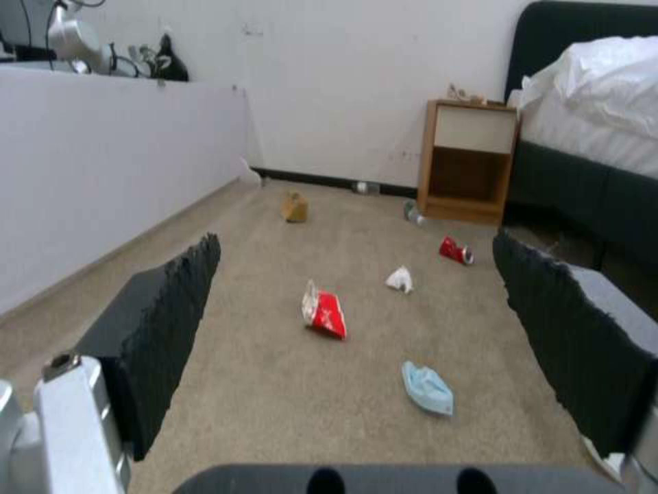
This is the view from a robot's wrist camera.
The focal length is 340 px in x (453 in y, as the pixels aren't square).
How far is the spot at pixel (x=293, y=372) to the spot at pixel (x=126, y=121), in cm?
84.6 centimeters
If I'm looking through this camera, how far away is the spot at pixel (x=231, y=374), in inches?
27.0 inches
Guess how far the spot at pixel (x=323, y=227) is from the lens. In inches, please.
57.7 inches
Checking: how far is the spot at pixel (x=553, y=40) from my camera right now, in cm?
167.4 centimeters
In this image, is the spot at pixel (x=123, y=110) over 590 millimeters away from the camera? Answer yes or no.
yes
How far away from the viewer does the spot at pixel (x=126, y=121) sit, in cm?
106.3 centimeters
